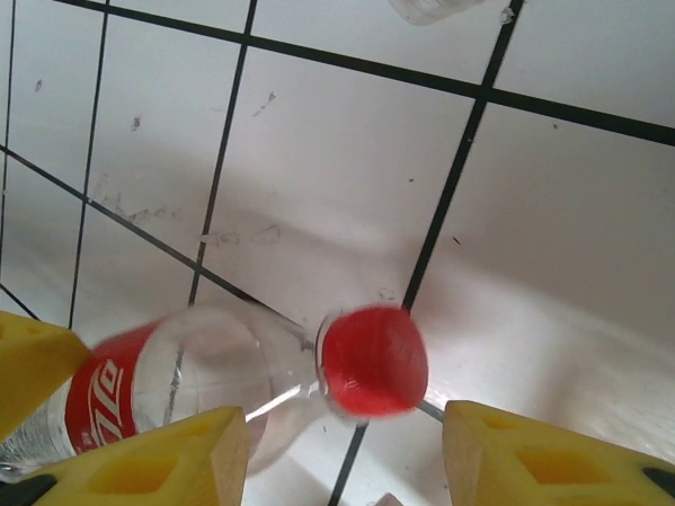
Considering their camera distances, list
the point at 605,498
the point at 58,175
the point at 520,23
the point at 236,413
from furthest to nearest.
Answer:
the point at 58,175 > the point at 520,23 > the point at 236,413 > the point at 605,498

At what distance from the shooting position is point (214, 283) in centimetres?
20.0

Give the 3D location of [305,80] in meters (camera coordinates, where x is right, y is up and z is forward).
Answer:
(-0.012, 0.063, 0.164)

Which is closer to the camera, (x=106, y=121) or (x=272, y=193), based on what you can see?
(x=272, y=193)

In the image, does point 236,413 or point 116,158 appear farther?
point 116,158

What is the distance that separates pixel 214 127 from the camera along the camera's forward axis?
0.627 ft

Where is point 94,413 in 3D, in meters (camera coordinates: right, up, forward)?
(-0.085, -0.056, 0.151)

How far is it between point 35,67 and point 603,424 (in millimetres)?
335

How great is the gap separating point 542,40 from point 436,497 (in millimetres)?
147

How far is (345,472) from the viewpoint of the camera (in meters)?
0.17

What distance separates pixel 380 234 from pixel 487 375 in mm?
57

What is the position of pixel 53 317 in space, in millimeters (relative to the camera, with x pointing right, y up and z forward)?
(-185, -42, 285)

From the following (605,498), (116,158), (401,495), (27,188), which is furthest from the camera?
(27,188)

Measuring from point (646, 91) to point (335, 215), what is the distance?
0.10 m

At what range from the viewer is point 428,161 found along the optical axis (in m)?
0.14

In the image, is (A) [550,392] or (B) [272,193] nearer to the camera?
(A) [550,392]

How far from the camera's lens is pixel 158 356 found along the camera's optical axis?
0.15 m

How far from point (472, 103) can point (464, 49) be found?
0.02 meters

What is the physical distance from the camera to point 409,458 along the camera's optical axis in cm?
15.5

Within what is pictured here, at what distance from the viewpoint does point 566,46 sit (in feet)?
0.39

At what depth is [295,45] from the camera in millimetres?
165

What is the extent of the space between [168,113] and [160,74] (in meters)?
0.02

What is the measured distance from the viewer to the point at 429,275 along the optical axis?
14.5 cm
